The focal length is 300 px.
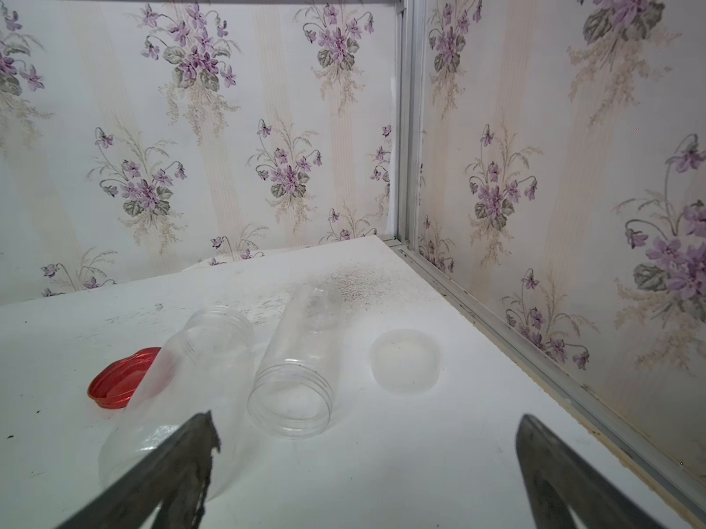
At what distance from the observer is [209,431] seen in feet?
0.32

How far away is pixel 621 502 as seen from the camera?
60mm

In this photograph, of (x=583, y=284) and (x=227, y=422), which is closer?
(x=227, y=422)

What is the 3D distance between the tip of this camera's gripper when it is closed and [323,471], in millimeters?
145

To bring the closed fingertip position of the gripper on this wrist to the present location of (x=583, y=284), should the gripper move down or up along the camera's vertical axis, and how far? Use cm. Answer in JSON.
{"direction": "up", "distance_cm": 3.1}

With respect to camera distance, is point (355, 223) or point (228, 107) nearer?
point (228, 107)

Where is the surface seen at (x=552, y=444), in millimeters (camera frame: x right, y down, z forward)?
(52, 44, 75)

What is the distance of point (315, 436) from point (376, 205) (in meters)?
0.45

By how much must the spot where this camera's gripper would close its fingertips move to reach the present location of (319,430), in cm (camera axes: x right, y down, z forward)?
(-2.9, 7.2, 14.1)

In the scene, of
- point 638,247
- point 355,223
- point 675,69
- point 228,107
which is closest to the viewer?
point 675,69

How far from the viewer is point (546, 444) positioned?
7.6 cm

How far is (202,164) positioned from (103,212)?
6.18 inches

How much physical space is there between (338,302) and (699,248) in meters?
0.33

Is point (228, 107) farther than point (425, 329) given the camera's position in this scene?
Yes

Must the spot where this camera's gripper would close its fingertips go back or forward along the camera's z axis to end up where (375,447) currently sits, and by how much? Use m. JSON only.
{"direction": "forward", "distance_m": 0.127}

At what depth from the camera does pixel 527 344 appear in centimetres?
37.2

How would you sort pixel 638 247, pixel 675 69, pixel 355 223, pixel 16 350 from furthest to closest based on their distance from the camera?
pixel 355 223 → pixel 16 350 → pixel 638 247 → pixel 675 69

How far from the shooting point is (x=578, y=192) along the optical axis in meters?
0.30

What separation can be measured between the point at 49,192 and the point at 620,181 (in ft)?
2.26

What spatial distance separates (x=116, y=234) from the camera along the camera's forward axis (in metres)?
0.47

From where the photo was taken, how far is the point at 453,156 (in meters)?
0.47

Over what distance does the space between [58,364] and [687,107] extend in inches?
23.47

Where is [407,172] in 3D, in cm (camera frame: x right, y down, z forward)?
(10.5, -16.6, 56.7)

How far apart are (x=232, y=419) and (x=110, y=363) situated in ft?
0.55

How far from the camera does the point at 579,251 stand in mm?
304

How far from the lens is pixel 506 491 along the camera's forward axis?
0.19 metres

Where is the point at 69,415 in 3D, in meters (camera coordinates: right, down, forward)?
(-0.242, 0.120, 0.262)
